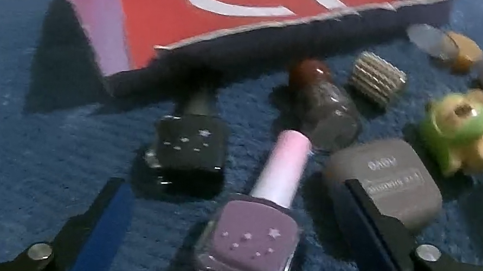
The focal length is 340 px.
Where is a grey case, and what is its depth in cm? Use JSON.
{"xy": [387, 184], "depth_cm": 12.7}
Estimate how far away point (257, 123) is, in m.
0.181
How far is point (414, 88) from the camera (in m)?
0.202
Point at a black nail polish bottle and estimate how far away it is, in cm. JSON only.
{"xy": [187, 152], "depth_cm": 14.2}
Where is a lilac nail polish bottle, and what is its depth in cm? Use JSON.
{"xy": [251, 241], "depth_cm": 11.1}
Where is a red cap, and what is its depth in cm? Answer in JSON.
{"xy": [310, 73], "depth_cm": 17.7}
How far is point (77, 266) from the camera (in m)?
0.066
